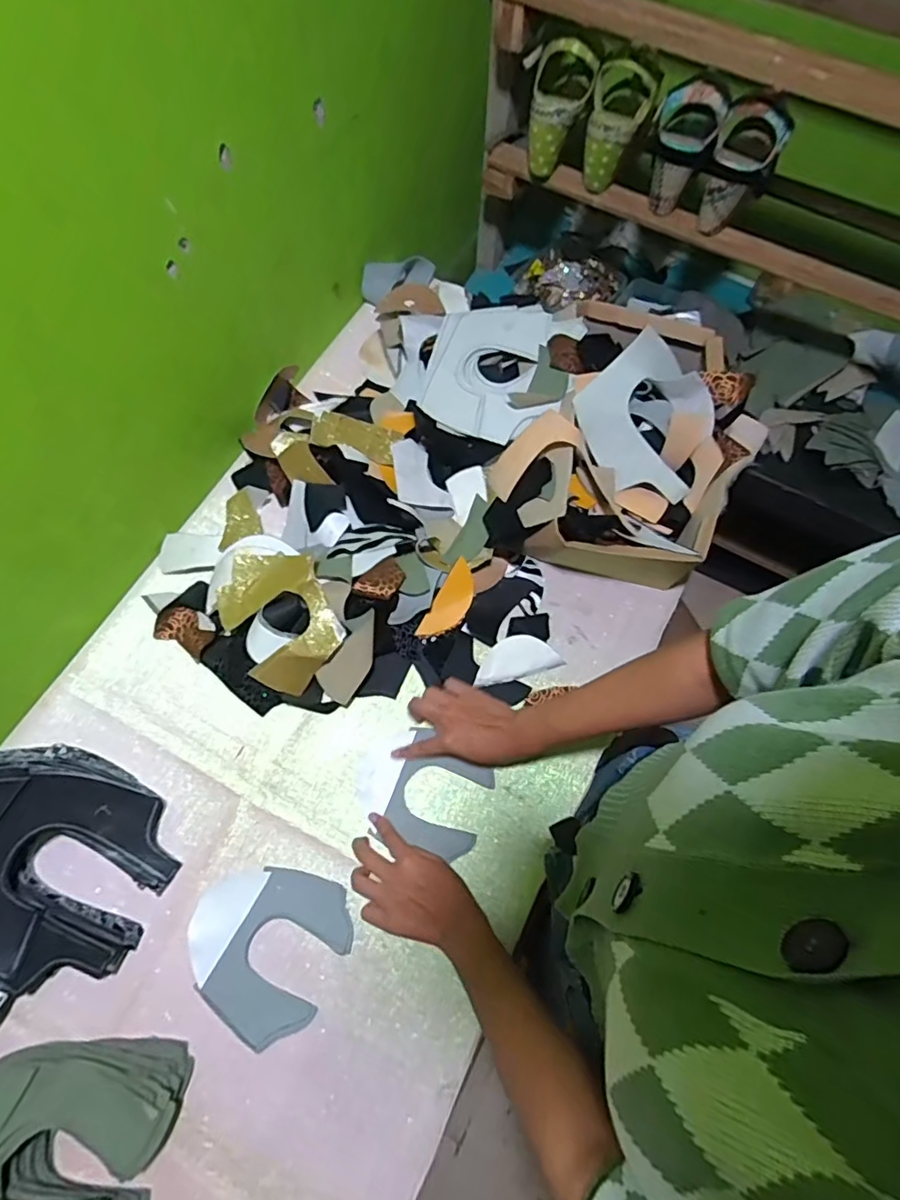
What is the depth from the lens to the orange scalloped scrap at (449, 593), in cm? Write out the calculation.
Edges: (464, 559), (419, 638)
Physical size across the line of sight ~ 11.0 cm
Size in the image = sqrt((464 - 419)**2 + (638 - 559)**2) = 91 px
Focal length ~ 560 px
Distance = focal length * physical size / size in the image = 560 * 11.0 / 91 = 67.7 cm
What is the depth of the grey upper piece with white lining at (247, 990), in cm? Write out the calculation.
Edges: (266, 867), (266, 1049)
Physical size across the line of sight ~ 18.3 cm
Size in the image = 1049 - 867 = 182 px
Distance = focal length * physical size / size in the image = 560 * 18.3 / 182 = 56.3 cm
